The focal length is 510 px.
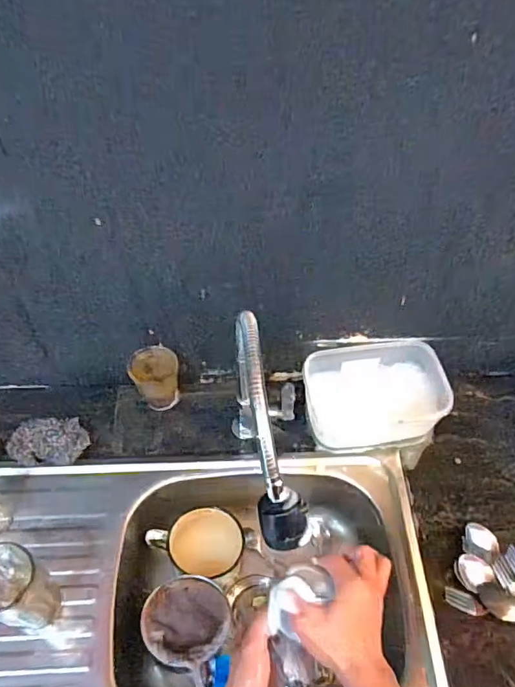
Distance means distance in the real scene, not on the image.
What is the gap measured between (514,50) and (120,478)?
70.0 cm

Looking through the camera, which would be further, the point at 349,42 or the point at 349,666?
the point at 349,42

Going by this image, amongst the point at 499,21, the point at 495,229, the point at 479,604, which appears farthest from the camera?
the point at 495,229

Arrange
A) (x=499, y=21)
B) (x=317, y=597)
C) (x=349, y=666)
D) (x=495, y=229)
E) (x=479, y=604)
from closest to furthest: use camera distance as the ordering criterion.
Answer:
(x=349, y=666), (x=317, y=597), (x=479, y=604), (x=499, y=21), (x=495, y=229)

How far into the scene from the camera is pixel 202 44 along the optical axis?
2.246 feet

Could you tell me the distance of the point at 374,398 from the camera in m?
0.78

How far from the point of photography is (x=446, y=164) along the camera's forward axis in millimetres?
710

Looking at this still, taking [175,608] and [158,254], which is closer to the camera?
[175,608]

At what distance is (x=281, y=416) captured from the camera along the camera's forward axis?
725 millimetres

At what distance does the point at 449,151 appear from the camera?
27.73 inches

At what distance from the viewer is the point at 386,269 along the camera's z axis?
2.485 feet

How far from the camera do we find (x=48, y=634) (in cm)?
57.2

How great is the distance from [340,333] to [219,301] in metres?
0.19

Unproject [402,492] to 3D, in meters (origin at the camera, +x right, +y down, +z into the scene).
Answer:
(0.207, 0.217, 0.687)

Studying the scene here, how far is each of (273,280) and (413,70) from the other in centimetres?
28.6

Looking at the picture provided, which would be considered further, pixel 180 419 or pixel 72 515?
pixel 180 419

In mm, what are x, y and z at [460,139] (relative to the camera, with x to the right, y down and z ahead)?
(250, -231, 698)

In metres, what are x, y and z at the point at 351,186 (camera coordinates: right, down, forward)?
(0.123, -0.185, 0.726)

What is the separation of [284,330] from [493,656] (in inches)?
20.79

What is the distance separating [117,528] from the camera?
664 millimetres

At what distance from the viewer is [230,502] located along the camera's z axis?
2.424ft

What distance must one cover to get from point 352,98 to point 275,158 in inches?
4.32

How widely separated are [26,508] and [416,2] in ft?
2.48
